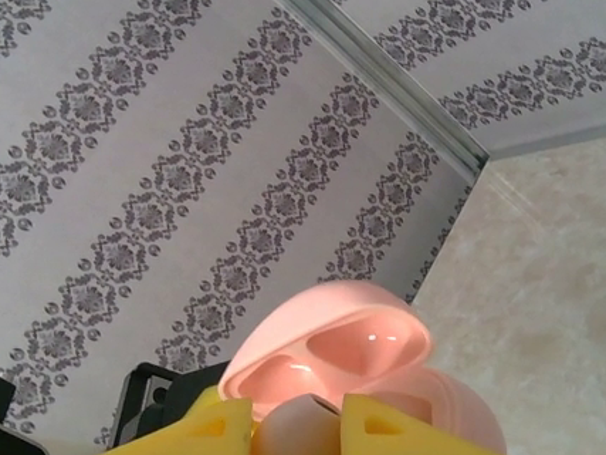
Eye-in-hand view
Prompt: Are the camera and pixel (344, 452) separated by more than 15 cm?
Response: No.

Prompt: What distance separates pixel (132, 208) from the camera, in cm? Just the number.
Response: 67.3

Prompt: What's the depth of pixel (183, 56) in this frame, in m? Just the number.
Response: 0.707

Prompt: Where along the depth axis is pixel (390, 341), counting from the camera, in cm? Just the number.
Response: 10.5

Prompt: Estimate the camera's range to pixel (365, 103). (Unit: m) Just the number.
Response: 0.819

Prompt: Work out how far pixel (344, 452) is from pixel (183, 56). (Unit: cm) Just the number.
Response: 69.9

